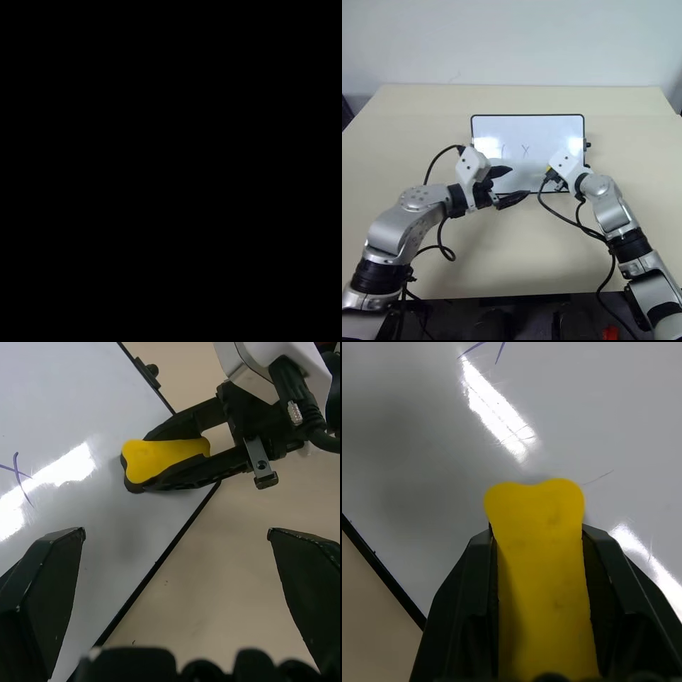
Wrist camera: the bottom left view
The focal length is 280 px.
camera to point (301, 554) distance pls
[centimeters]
8.5

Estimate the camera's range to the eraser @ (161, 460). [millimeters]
202

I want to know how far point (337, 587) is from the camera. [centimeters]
6.9

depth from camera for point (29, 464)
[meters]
0.182

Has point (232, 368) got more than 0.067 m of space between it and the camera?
Yes.

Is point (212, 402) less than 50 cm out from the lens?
Yes.

